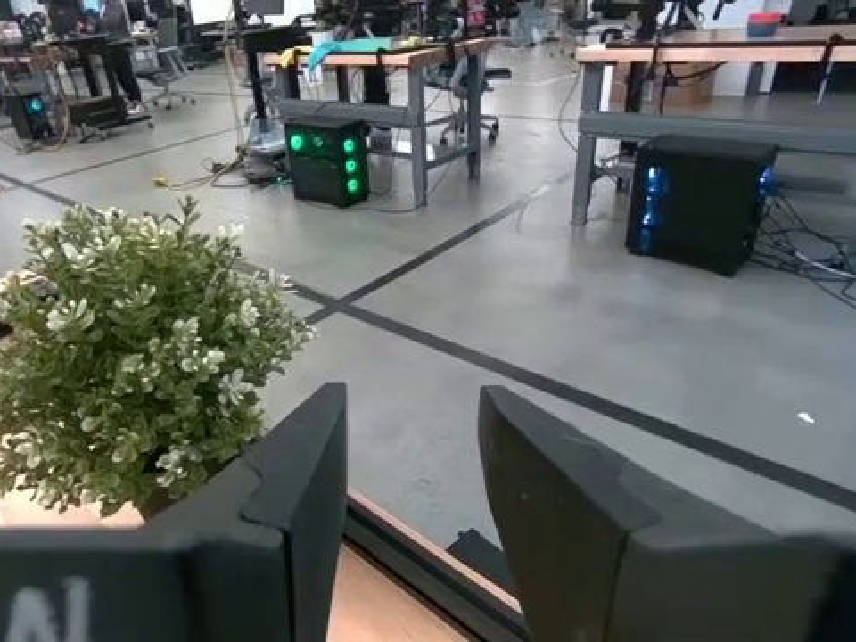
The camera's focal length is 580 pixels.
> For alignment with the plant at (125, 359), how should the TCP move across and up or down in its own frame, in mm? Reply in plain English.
Move 122 mm left and 57 mm down.
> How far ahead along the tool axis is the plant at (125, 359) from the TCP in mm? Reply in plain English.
151 mm forward.
